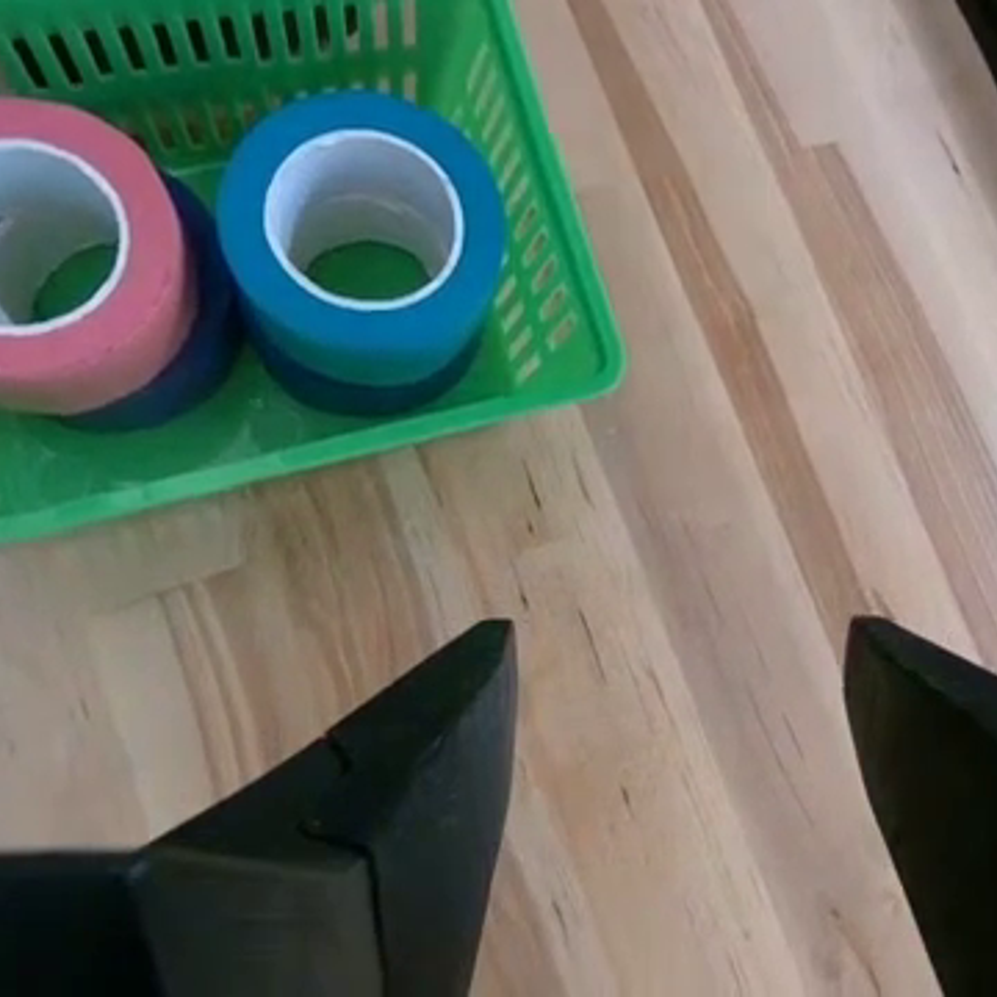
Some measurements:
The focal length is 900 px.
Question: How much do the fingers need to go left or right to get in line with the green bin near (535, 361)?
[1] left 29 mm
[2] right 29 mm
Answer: [1] left 29 mm

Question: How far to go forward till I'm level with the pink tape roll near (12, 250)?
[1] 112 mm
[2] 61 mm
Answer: [1] 112 mm

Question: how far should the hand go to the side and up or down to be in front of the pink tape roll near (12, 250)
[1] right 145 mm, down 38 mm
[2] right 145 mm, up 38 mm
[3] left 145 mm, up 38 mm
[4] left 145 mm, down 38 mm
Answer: [3] left 145 mm, up 38 mm

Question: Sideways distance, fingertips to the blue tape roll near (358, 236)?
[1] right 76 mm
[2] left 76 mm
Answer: [2] left 76 mm

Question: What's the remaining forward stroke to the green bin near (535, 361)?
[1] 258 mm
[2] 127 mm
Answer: [2] 127 mm

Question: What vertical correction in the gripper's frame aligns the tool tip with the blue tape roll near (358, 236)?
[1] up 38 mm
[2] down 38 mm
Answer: [1] up 38 mm

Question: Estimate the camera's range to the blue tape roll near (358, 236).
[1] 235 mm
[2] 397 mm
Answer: [1] 235 mm

